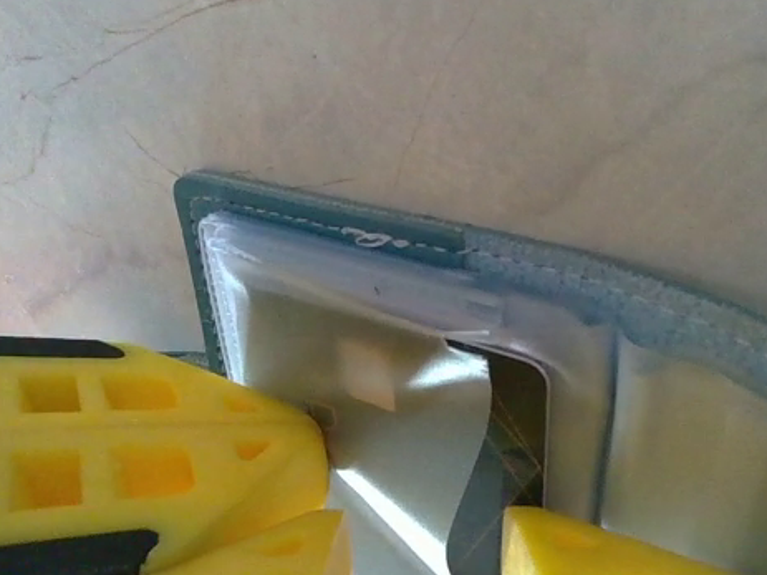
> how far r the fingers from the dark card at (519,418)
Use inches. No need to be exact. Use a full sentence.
Measured from the fingertips, the dark card at (519,418) is 1 in away.
